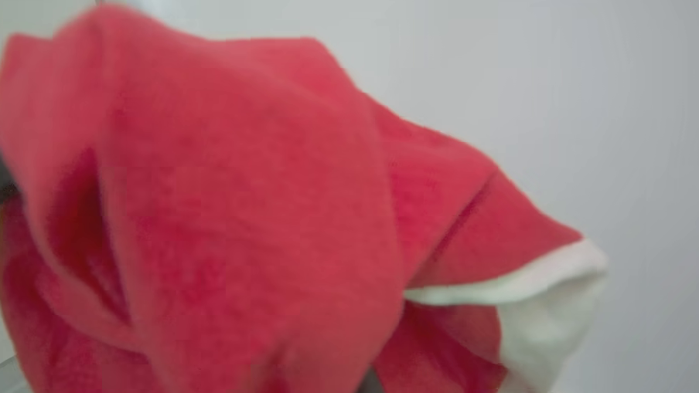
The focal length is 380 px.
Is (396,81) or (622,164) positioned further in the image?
(396,81)

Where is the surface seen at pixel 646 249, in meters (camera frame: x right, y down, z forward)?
(0.321, 0.058, 0.443)

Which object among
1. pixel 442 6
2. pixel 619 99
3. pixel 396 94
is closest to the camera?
pixel 619 99

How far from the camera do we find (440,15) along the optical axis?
48.5 centimetres

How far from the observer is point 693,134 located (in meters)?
0.39

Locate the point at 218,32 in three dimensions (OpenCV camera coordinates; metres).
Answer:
(-0.258, -0.323, 0.741)

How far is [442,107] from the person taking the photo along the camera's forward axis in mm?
525

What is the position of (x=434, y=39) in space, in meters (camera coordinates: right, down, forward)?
(0.102, -0.193, 0.500)

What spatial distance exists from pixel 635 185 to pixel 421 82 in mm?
268

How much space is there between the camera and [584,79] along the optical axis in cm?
42.3

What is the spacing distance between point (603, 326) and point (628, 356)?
0.05 metres

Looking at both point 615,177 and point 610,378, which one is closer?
point 615,177

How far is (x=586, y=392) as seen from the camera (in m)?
0.55

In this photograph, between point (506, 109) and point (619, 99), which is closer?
point (619, 99)

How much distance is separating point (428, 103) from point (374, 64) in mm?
99

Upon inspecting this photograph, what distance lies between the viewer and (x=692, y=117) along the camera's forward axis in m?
0.38

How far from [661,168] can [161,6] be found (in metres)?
0.92

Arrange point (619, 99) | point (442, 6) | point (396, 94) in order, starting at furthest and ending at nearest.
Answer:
point (396, 94)
point (442, 6)
point (619, 99)

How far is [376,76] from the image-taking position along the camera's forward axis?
0.57m

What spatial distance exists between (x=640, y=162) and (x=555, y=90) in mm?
111

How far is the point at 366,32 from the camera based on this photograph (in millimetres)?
551

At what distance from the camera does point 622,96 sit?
1.341 feet

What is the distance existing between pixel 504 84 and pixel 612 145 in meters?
0.13
